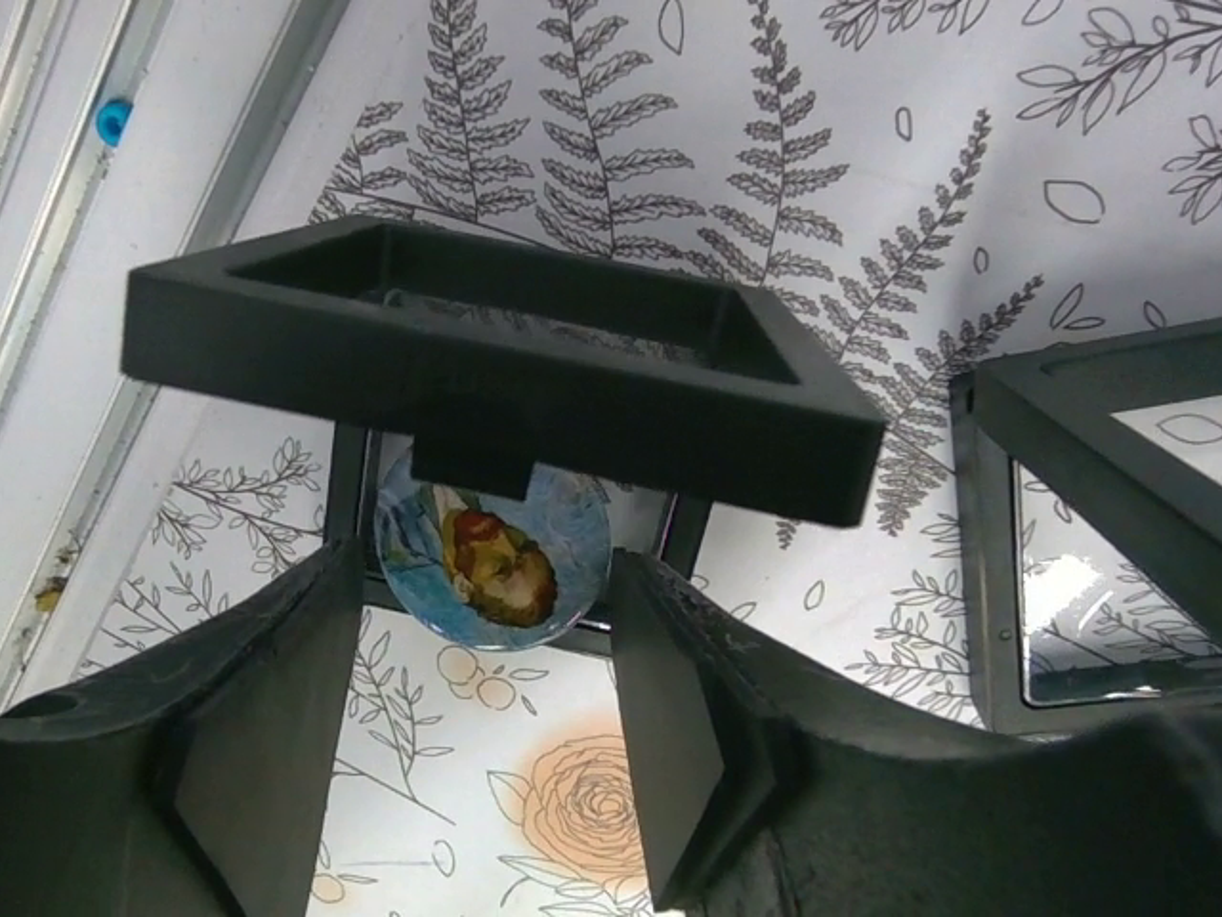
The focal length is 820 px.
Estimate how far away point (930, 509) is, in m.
0.148
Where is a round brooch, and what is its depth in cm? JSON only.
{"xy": [491, 551], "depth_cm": 14.6}
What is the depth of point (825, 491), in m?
0.070
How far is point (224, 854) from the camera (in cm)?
8.0
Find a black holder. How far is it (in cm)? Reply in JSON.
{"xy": [482, 373], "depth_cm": 7.0}
